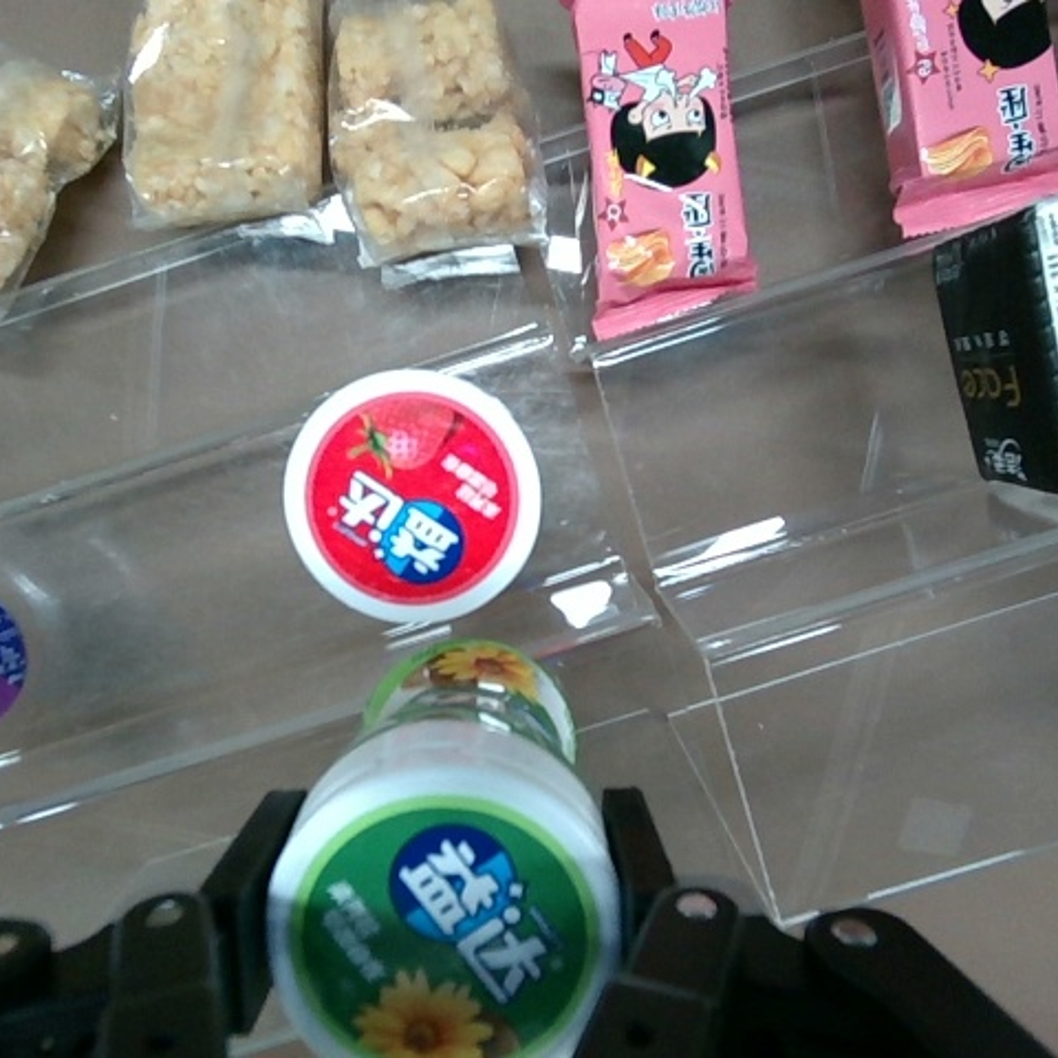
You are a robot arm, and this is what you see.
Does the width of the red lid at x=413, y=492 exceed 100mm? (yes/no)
no
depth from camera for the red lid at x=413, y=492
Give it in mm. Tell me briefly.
Maybe 179mm.
